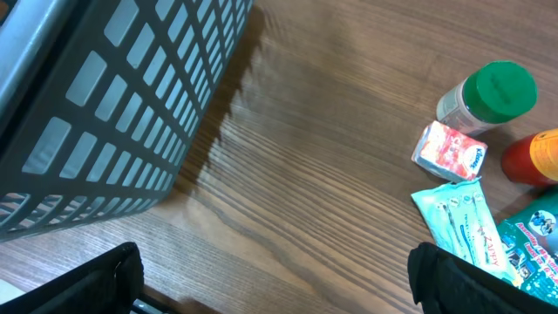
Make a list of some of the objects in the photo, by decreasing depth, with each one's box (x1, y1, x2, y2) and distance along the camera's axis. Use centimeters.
teal snack bag: [497, 188, 558, 306]; 33.0 cm
teal snack bag: [412, 179, 514, 281]; 32.4 cm
red bottle: [502, 129, 558, 186]; 32.0 cm
green lid bottle: [437, 61, 538, 135]; 30.1 cm
gray plastic basket: [0, 0, 252, 241]; 15.8 cm

